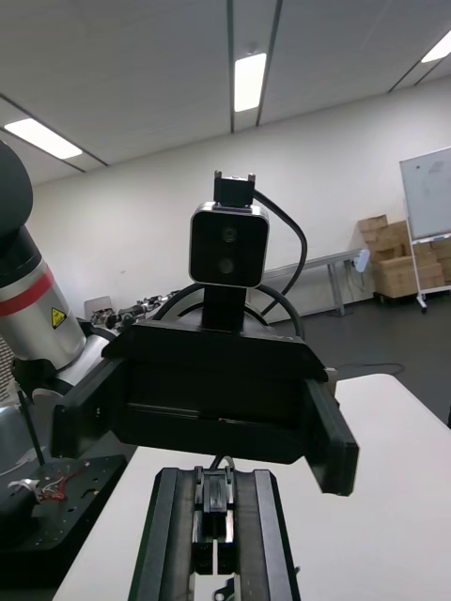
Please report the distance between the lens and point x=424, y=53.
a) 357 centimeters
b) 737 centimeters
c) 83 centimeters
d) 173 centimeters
a)
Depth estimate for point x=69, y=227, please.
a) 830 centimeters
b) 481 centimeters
b)
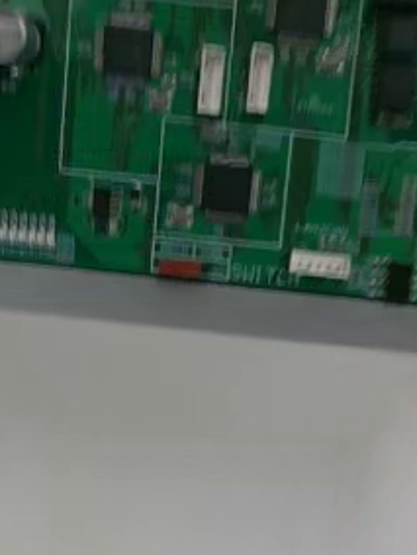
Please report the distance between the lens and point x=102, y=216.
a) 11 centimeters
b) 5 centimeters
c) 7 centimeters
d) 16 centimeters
d)
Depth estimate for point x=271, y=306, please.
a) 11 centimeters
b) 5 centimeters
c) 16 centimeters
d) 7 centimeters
c)
